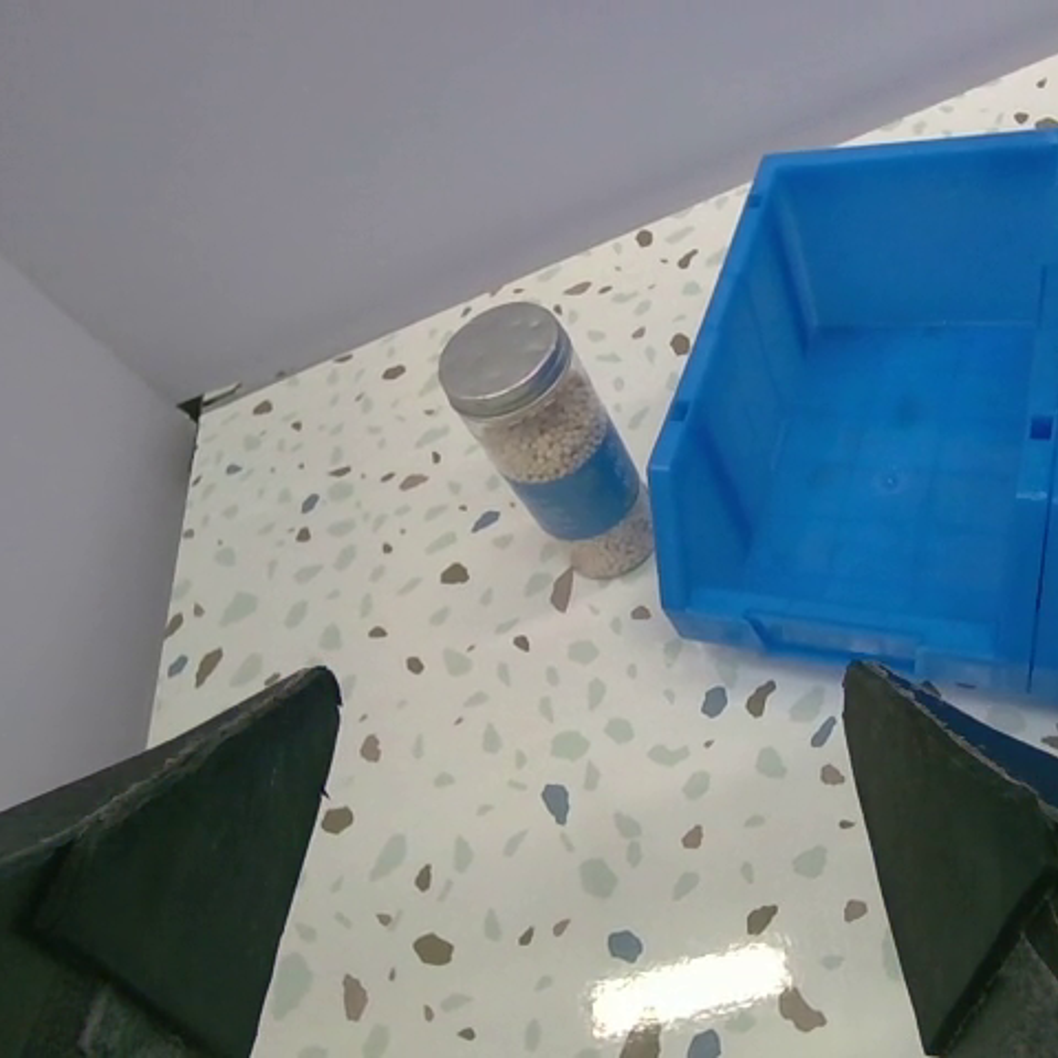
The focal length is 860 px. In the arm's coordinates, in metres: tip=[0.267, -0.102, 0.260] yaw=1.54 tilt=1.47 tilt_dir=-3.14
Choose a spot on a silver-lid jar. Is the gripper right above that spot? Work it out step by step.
Silver-lid jar: pixel (549, 433)
Going straight down, the gripper lands at: (819, 942)
Offset right in the picture ≈ -0.077 m
Offset up in the picture ≈ 0.191 m
Picture right, in the arm's axes = (cos(yaw), sin(yaw)) = (cos(1.54), sin(1.54)) = (0.031, 1.000)
Picture up, in the arm's axes = (-sin(yaw), cos(yaw)) = (-1.000, 0.031)
Move = offset right * picture right + offset up * picture up = -0.077 * (0.031, 1.000) + 0.191 * (-1.000, 0.031) = (-0.193, -0.071) m
Goal = tip + move = (0.267, -0.102) + (-0.193, -0.071) = (0.074, -0.173) m
Distance to move = sqrt((-0.193)^2 + (-0.071)^2) = 0.206 m
Lined up (within 0.02 m)? 0.206 >= 0.02, so no
